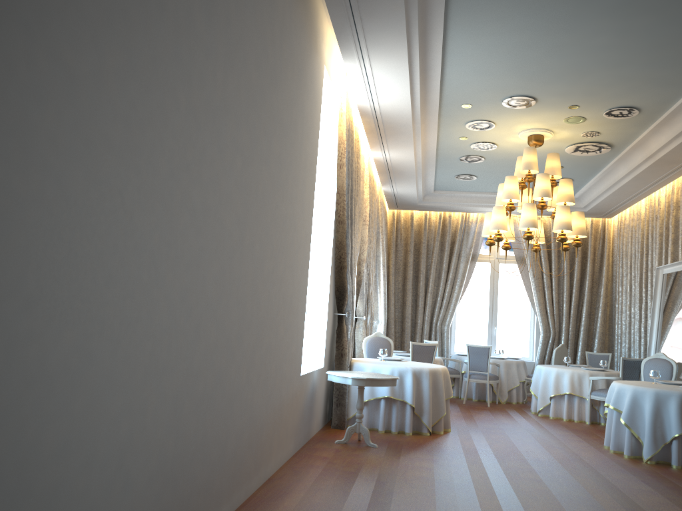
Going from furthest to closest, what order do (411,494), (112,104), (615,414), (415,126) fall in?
(415,126)
(615,414)
(411,494)
(112,104)

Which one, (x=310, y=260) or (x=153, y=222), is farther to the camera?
(x=310, y=260)

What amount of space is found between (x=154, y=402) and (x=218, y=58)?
1.87 metres

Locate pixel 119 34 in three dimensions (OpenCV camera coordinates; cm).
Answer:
(-85, -85, 227)

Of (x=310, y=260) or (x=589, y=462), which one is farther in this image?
(x=310, y=260)

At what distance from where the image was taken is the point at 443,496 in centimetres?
472

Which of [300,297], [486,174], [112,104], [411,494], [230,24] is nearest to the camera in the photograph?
[112,104]

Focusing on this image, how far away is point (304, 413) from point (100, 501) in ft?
13.2

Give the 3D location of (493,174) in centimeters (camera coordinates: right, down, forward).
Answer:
(289, -153, 1119)

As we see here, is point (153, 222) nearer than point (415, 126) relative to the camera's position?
Yes

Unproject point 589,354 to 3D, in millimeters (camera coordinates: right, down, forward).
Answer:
(4931, 1966, 11739)

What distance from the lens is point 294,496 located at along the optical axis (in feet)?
14.6

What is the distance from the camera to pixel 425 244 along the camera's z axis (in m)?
13.7

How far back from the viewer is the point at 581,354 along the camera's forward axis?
12.8m

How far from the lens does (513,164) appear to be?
34.1 ft

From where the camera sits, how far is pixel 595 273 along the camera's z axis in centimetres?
1327

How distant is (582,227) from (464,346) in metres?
12.2

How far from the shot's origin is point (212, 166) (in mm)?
3282

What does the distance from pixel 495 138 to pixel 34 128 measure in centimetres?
816

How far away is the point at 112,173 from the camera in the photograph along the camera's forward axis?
2.27 meters

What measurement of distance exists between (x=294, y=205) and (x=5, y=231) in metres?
3.62

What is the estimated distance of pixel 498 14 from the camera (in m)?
5.58

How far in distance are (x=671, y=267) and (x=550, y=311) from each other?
12.4ft
